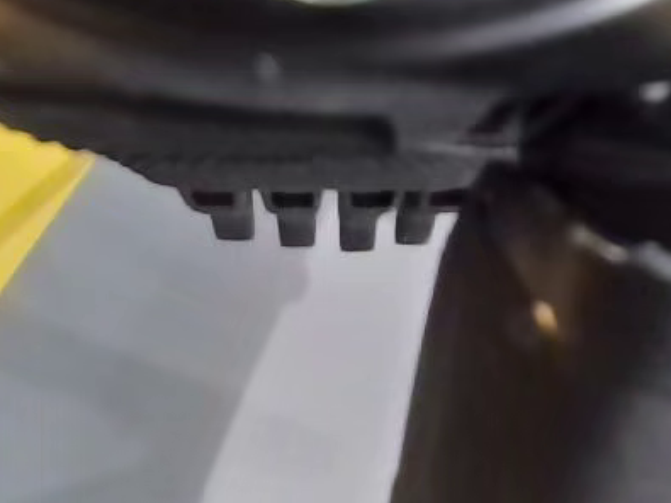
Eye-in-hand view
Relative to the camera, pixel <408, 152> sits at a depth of 61 mm.
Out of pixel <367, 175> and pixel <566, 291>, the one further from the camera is pixel <367, 175>.
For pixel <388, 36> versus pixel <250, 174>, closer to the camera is pixel <388, 36>.
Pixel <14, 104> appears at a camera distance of 53 mm.
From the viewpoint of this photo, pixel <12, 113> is 55 mm away.
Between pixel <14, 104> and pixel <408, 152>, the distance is 43 mm.
